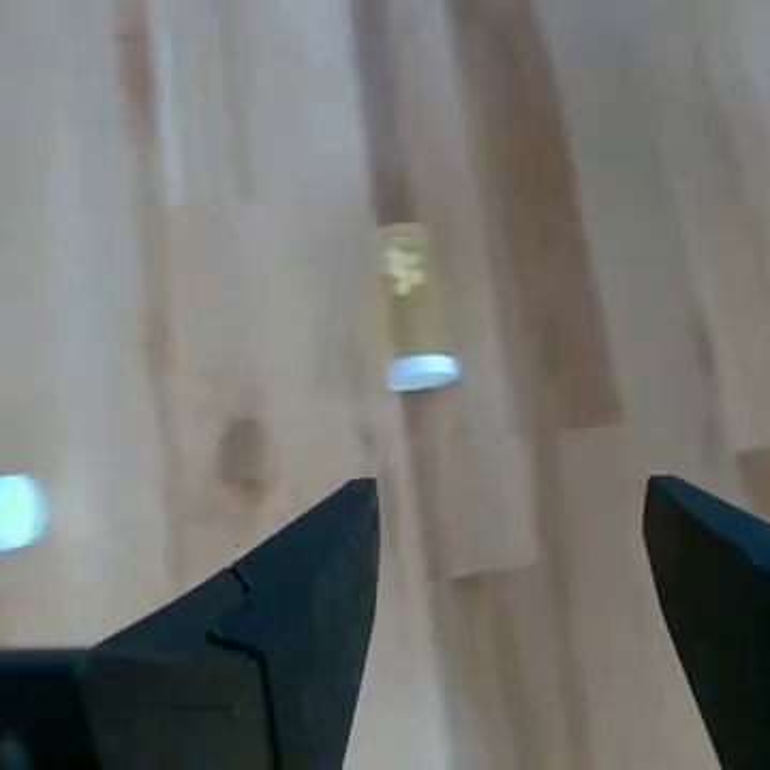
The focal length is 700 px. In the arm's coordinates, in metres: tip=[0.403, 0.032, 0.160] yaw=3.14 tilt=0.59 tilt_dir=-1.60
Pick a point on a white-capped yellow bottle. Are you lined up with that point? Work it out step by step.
White-capped yellow bottle: at (424, 371)
Going straight down, the gripper lands at: (477, 528)
Error right in the picture ≈ -0.021 m
Error up in the picture ≈ 0.057 m
Picture right, in the arm's axes = (cos(yaw), sin(yaw)) = (cos(3.14), sin(3.14)) = (-1.000, 0.002)
Picture up, in the arm's axes = (-sin(yaw), cos(yaw)) = (-0.002, -1.000)
Move = error right × picture right + error up × picture up = -0.021 × (-1.000, 0.002) + 0.057 × (-0.002, -1.000) = (0.021, -0.057) m
Target = tip + move = (0.403, 0.032) + (0.021, -0.057) = (0.424, -0.025) m
Length of the move = √(0.021² + (-0.057)²) = 0.061 m
Lined up (within 0.02 m)? 0.061 ≥ 0.02, so no
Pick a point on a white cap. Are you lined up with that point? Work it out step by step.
White cap: at (9, 514)
Going straight down, the gripper lands at: (477, 528)
Error right in the picture ≈ -0.175 m
Error up in the picture ≈ 0.004 m
Picture right, in the arm's axes = (cos(yaw), sin(yaw)) = (cos(3.14), sin(3.14)) = (-1.000, 0.002)
Picture up, in the arm's axes = (-sin(yaw), cos(yaw)) = (-0.002, -1.000)
Move = error right × picture right + error up × picture up = -0.175 × (-1.000, 0.002) + 0.004 × (-0.002, -1.000) = (0.175, -0.004) m
Target = tip + move = (0.403, 0.032) + (0.175, -0.004) = (0.578, 0.028) m
Length of the move = √(0.175² + (-0.004)²) = 0.175 m
Lined up (within 0.02 m)? 0.175 ≥ 0.02, so no
